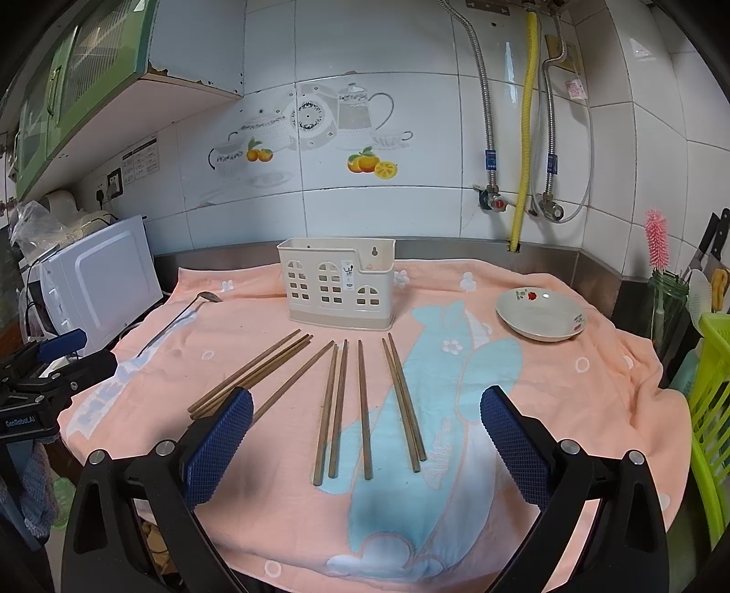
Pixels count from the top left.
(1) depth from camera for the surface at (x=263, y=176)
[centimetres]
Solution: 54 cm.
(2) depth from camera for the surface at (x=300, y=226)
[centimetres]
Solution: 59 cm.
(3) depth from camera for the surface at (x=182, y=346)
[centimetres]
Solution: 44 cm.
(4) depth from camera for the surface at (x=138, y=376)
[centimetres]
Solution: 36 cm.
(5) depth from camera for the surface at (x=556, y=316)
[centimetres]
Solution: 45 cm.
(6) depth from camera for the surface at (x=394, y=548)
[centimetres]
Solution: 18 cm.
